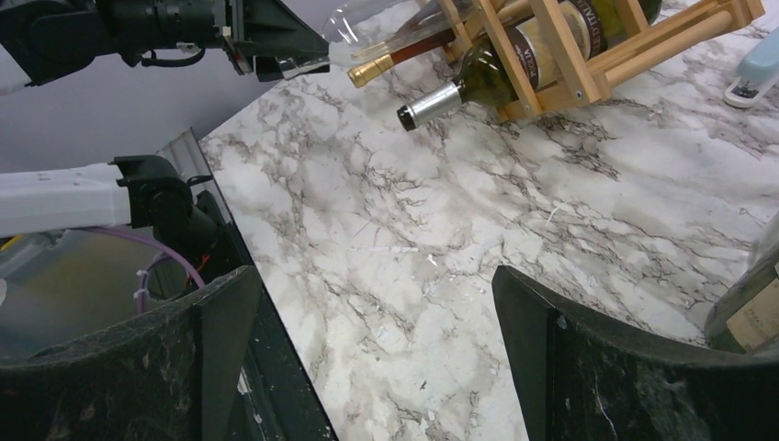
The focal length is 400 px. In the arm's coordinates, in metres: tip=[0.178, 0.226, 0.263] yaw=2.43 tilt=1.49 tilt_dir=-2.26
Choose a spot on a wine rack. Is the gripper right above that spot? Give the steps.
Wine rack: pixel (588, 82)
Going straight down, the gripper lands at: (477, 401)
Error right in the picture ~ 0.124 m
Error up in the picture ~ 0.167 m
Picture right, in the arm's axes = (cos(yaw), sin(yaw)) = (cos(2.43), sin(2.43)) = (-0.757, 0.653)
Picture up, in the arm's axes = (-sin(yaw), cos(yaw)) = (-0.653, -0.757)
Move = error right * picture right + error up * picture up = 0.124 * (-0.757, 0.653) + 0.167 * (-0.653, -0.757) = (-0.203, -0.045) m
Target = tip + move = (0.178, 0.226) + (-0.203, -0.045) = (-0.025, 0.181) m
Distance to move = sqrt((-0.203)**2 + (-0.045)**2) = 0.208 m
Lined up (within 0.02 m)? 0.208 >= 0.02, so no
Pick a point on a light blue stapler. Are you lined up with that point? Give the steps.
Light blue stapler: pixel (758, 66)
Going straight down, the gripper lands at: (477, 401)
Error right in the picture ~ 0.305 m
Error up in the picture ~ 0.262 m
Picture right, in the arm's axes = (cos(yaw), sin(yaw)) = (cos(2.43), sin(2.43)) = (-0.757, 0.653)
Picture up, in the arm's axes = (-sin(yaw), cos(yaw)) = (-0.653, -0.757)
Move = error right * picture right + error up * picture up = 0.305 * (-0.757, 0.653) + 0.262 * (-0.653, -0.757) = (-0.402, 0.001) m
Target = tip + move = (0.178, 0.226) + (-0.402, 0.001) = (-0.224, 0.227) m
Distance to move = sqrt((-0.402)**2 + 0.001**2) = 0.402 m
Lined up (within 0.02 m)? 0.402 >= 0.02, so no
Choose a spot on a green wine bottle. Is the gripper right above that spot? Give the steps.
Green wine bottle: pixel (479, 84)
Going straight down, the gripper lands at: (477, 401)
Error right in the picture ~ 0.054 m
Error up in the picture ~ 0.293 m
Picture right, in the arm's axes = (cos(yaw), sin(yaw)) = (cos(2.43), sin(2.43)) = (-0.757, 0.653)
Picture up, in the arm's axes = (-sin(yaw), cos(yaw)) = (-0.653, -0.757)
Move = error right * picture right + error up * picture up = 0.054 * (-0.757, 0.653) + 0.293 * (-0.653, -0.757) = (-0.232, -0.187) m
Target = tip + move = (0.178, 0.226) + (-0.232, -0.187) = (-0.054, 0.039) m
Distance to move = sqrt((-0.232)**2 + (-0.187)**2) = 0.298 m
Lined up (within 0.02 m)? 0.298 >= 0.02, so no
